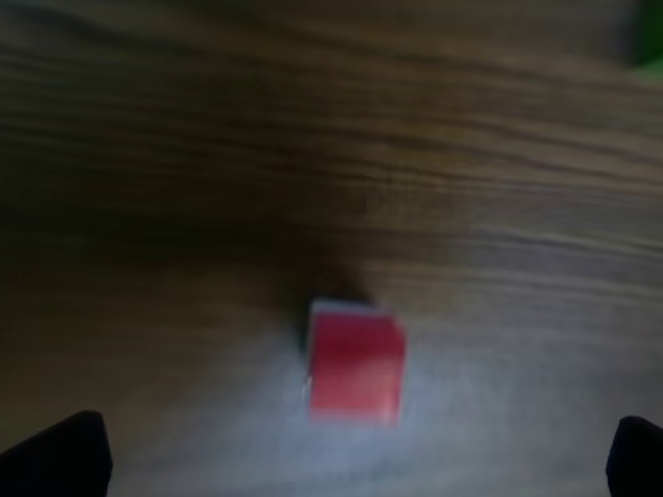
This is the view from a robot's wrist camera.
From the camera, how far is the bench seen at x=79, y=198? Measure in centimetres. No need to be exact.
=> 20 cm or so.
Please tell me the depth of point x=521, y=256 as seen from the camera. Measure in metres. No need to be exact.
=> About 0.21 m.
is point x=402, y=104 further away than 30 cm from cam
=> No
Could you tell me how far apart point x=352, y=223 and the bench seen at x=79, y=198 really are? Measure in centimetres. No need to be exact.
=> roughly 10 cm
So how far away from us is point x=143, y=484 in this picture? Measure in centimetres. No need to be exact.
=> Maybe 21 cm.
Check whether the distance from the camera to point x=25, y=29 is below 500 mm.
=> Yes
